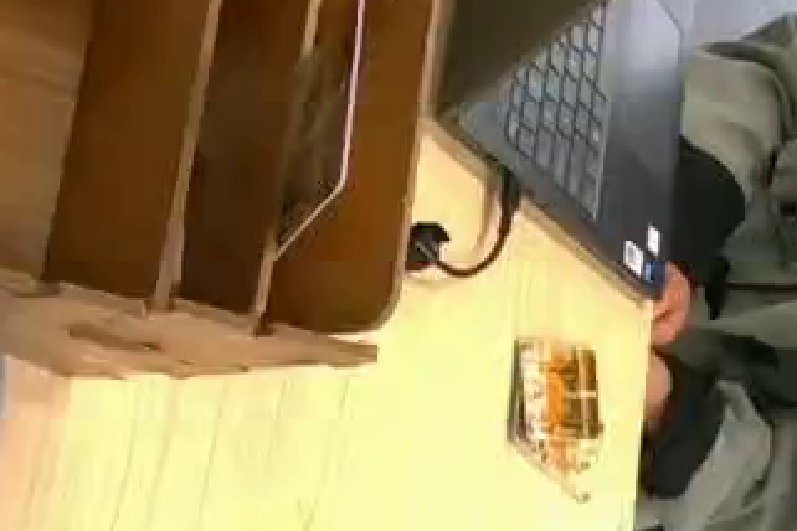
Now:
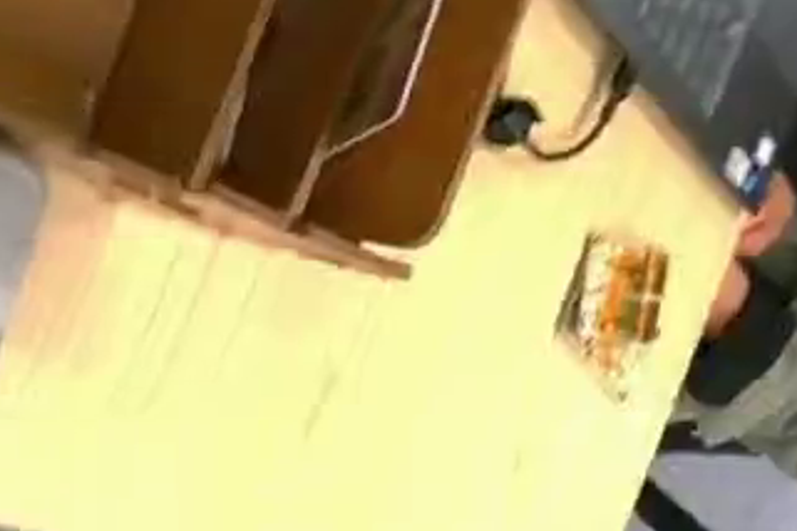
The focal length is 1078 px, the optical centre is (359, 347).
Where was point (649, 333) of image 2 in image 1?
[594, 429]
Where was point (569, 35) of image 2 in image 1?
[455, 162]
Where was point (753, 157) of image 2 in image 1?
[645, 248]
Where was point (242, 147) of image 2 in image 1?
[191, 275]
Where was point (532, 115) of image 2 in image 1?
[440, 236]
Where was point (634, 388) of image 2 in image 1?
[594, 485]
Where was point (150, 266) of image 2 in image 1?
[112, 437]
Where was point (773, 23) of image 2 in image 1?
[628, 125]
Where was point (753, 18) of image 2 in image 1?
[609, 128]
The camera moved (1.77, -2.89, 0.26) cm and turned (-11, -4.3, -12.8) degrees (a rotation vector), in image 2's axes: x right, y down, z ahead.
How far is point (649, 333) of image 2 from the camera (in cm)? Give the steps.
Match in image 1: (594, 429)
Lens distortion: small
With the camera's turn undone = (594, 429) rotated by (11, 4.3, 12.8) degrees = (678, 283)
Parallax in y = 283 − 333 = -50 px
Pixels from centre = 283 − 347 = -64 px
Depth = (focal length × move down − pixels from centre × move ahead) / parallax = (1078 × (-2.89) − (-64) × 0.26) / (-50) = (-3115.42 − (-16.64)) / (-50) = -3098.78 / (-50) = 62.0 cm
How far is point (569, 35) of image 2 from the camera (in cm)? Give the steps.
Match in image 1: (455, 162)
Lens distortion: small
With the camera's turn undone = (455, 162) rotated by (11, 4.3, 12.8) degrees = (609, -25)
Parallax in y = -25 − 35 = -60 px
Pixels from centre = -25 − 347 = -372 px
Depth = (focal length × move down − pixels from centre × move ahead) / parallax = (1078 × (-2.89) − (-372) × 0.26) / (-60) = (-3115.42 − (-96.72)) / (-60) = -3018.7 / (-60) = 50.3 cm
